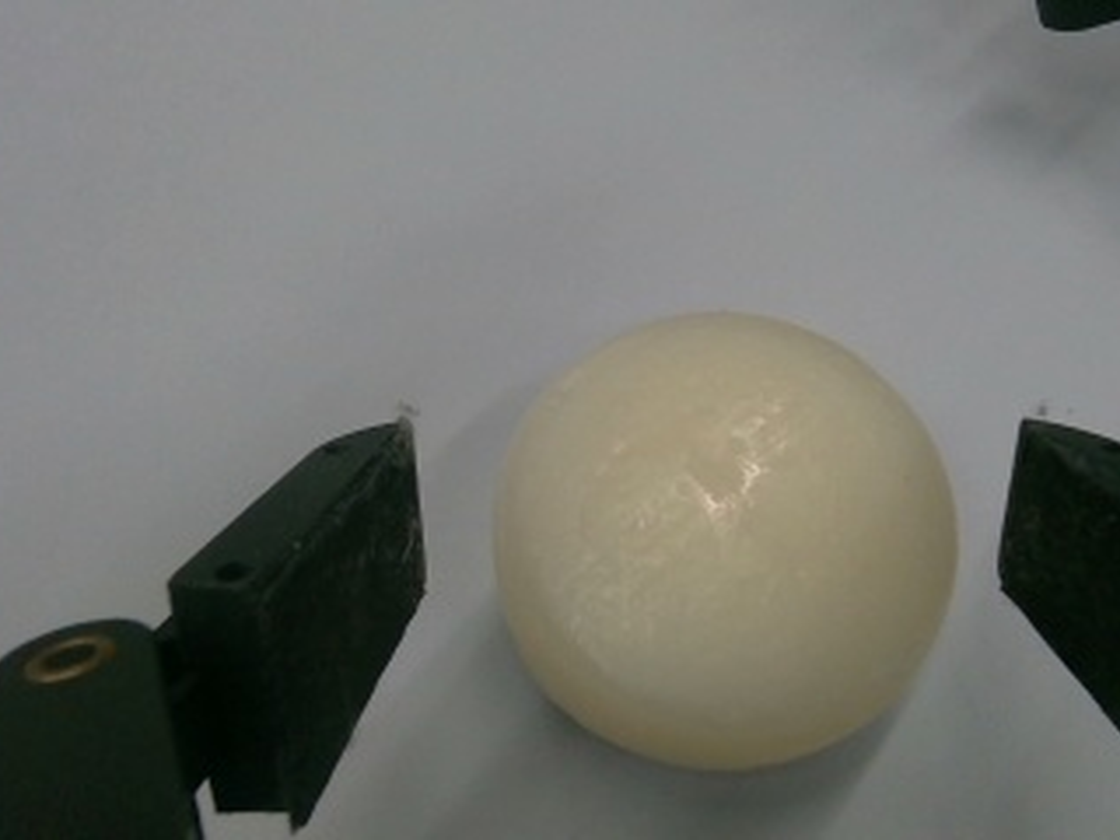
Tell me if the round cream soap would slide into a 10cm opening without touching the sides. Yes.
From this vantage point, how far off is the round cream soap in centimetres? Approximately 9.9cm.
